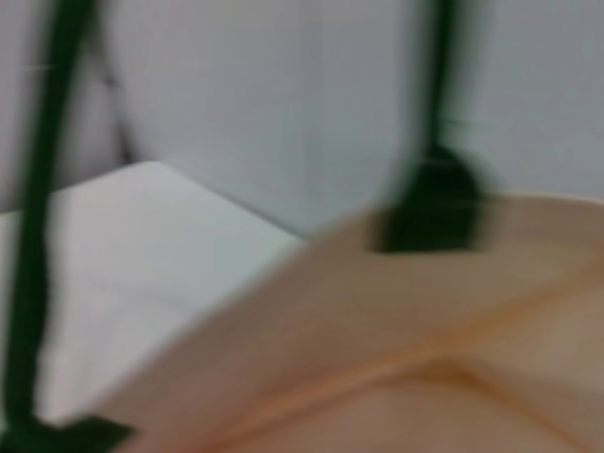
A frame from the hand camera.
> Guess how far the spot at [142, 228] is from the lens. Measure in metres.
0.610 metres
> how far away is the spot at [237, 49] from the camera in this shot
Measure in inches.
21.0 inches
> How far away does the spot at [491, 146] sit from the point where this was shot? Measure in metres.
0.376 metres
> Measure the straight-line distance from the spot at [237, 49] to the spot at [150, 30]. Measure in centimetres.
16.9 centimetres
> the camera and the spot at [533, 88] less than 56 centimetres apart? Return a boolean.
true
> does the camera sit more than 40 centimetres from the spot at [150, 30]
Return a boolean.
true
